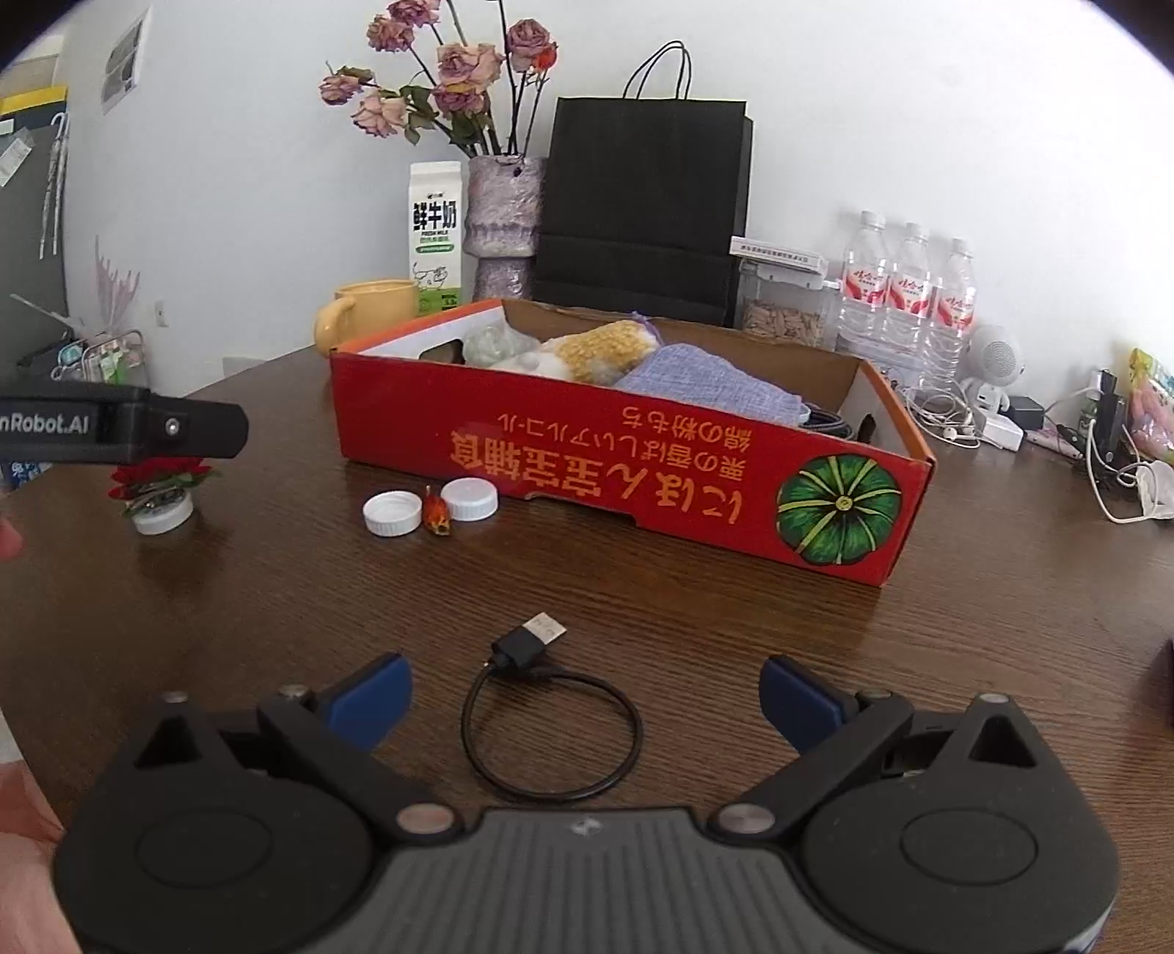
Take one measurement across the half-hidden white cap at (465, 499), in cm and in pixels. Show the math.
Actual size: about 2.7 cm
Opposite edges: (446, 504), (497, 492)
Size in pixels = sqrt((497 - 446)^2 + (504 - 492)^2) = 52 px
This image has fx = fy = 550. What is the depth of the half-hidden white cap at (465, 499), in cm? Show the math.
Distance = focal length * actual size / size in pixels = 550 * 2.7 / 52 = 28.6 cm
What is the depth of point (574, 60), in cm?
57.2
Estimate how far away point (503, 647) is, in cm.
18.1
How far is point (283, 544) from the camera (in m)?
0.24
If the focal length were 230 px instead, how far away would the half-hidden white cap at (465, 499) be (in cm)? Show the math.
Distance = focal length * actual size / size in pixels = 230 * 2.7 / 52 = 11.9 cm
